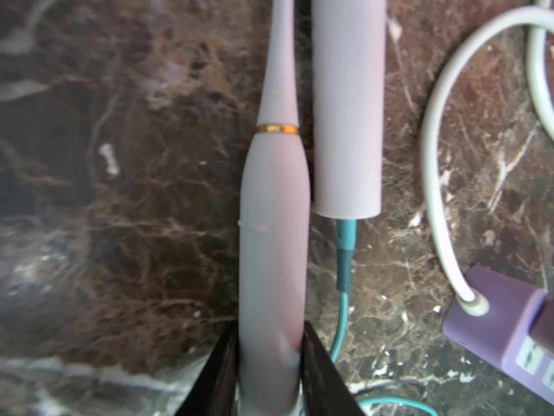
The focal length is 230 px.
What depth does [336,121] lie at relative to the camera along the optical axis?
71 millimetres

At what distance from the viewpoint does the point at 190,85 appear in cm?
6.6

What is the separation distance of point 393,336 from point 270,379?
0.08m

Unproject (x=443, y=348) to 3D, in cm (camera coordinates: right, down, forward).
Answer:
(9.8, 7.7, 14.5)

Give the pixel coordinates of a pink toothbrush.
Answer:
(273,216)

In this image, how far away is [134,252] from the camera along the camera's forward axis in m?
0.07

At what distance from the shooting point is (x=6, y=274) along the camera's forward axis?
5.8cm

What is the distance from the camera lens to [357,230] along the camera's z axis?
10.0 centimetres

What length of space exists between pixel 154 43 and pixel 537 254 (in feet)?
0.80

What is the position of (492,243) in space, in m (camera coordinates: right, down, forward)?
(0.125, 0.019, 0.142)

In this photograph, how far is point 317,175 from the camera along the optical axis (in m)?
0.08

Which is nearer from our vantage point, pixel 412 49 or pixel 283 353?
pixel 283 353

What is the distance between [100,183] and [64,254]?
0.02m

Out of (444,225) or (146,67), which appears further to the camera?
(444,225)

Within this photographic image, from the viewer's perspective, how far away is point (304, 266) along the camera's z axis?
0.07m

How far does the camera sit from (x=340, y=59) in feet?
0.23

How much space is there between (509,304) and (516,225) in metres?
0.05

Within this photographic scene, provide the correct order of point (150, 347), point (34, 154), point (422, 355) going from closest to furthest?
point (34, 154), point (150, 347), point (422, 355)
